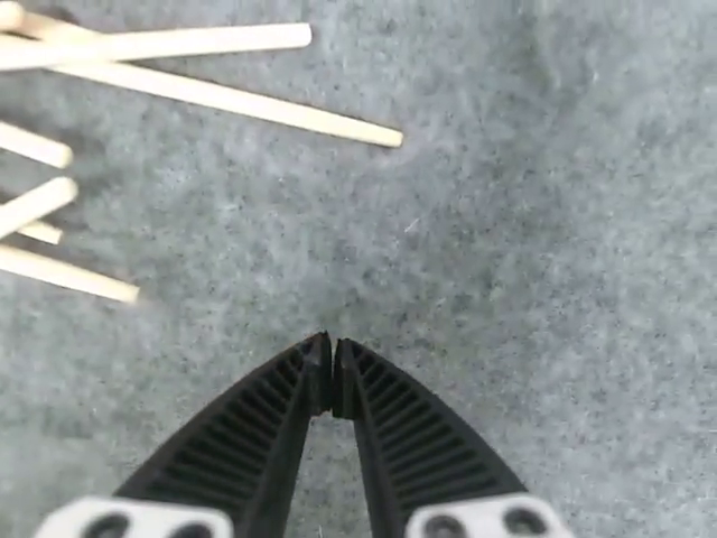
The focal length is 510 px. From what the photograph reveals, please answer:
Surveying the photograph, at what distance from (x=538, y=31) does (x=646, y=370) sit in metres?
0.105

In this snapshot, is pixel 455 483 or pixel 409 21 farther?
pixel 409 21

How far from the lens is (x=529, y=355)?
148 millimetres

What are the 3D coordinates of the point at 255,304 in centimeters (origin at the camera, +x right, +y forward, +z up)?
(-2.6, 13.3, -1.1)

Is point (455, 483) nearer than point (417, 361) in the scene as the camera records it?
Yes

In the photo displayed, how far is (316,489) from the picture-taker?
13.7cm

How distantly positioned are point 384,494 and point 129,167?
97 millimetres

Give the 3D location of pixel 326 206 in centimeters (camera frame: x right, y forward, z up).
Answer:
(-0.7, 13.5, 1.5)

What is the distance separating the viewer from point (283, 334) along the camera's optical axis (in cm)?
13.5

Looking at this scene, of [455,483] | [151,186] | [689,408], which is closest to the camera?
[455,483]

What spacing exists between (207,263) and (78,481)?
63 millimetres

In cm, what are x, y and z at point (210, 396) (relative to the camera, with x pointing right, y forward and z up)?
(-3.8, 13.3, -3.4)

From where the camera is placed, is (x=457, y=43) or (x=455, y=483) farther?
(x=457, y=43)

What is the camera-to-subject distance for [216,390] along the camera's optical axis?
0.436 feet

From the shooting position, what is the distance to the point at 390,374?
11.0cm

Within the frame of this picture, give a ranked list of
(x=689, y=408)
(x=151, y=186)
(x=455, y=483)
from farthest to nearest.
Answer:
1. (x=689, y=408)
2. (x=151, y=186)
3. (x=455, y=483)

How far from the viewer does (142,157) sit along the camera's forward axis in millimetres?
127

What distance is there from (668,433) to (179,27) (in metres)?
0.182

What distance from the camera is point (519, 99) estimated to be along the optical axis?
14.3cm

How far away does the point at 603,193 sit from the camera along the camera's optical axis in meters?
0.149

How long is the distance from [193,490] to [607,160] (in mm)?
137

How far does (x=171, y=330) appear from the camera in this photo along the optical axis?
130 millimetres

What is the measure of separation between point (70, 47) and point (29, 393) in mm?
83
